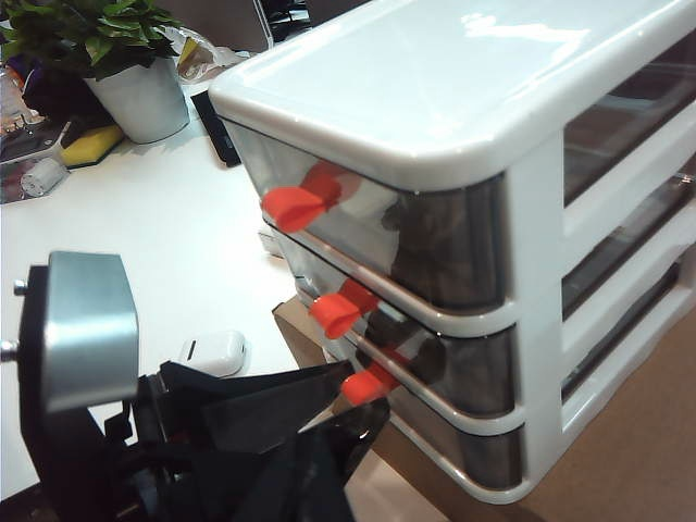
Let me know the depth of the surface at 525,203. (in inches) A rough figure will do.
approximately 5 in
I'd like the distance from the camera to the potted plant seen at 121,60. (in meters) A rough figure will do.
approximately 0.78 m
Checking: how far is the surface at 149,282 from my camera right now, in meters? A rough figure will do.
approximately 0.55 m
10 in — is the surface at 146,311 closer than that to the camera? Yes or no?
no
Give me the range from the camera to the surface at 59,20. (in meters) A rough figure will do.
approximately 0.76 m
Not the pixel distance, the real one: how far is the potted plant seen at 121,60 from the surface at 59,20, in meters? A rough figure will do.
approximately 0.10 m
